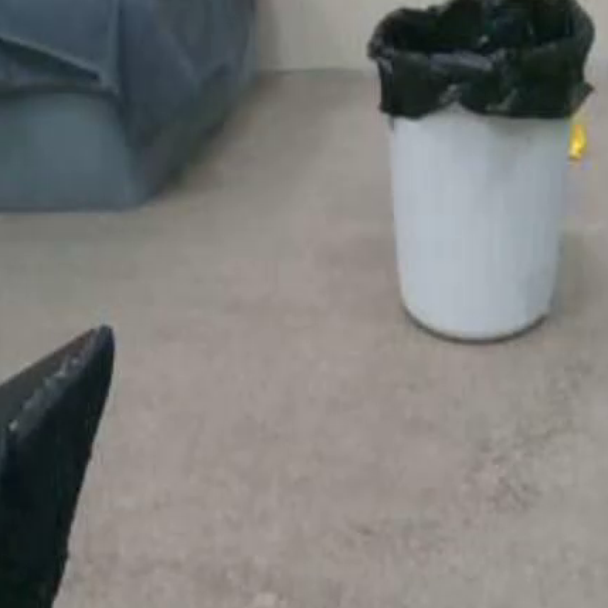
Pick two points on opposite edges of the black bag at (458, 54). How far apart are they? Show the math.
Real span ~ 22.8 cm
Opposite edges: (369, 54), (587, 54)
Span in the image = 587 - 369 = 218 px
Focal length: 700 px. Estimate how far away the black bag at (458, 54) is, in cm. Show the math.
Depth = focal length * real span / span in the image = 700 * 22.8 / 218 = 73.2 cm
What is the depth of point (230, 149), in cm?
144.2
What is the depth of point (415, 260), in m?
0.836
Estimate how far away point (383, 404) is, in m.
0.742
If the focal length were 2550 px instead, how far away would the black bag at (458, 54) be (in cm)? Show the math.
Depth = focal length * real span / span in the image = 2550 * 22.8 / 218 = 266.7 cm
